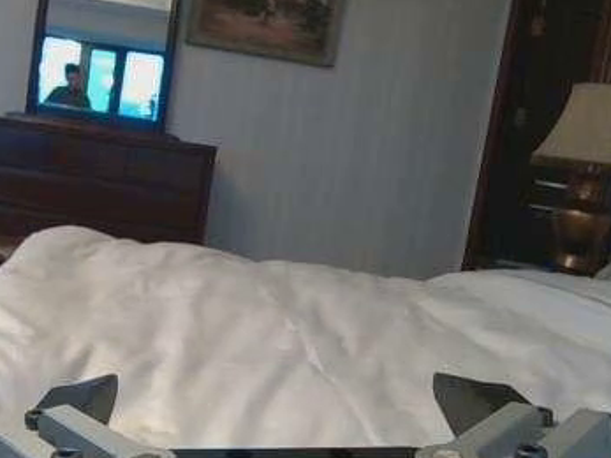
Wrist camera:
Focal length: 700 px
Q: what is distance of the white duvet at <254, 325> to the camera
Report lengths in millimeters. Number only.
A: 1041
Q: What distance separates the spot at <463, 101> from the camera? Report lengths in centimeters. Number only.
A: 394.1
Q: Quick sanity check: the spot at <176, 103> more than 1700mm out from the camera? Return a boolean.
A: true
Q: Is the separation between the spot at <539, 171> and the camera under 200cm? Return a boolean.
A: false
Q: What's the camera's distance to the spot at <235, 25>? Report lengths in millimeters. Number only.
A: 3566
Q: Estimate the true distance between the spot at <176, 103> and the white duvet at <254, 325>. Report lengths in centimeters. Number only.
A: 269.7
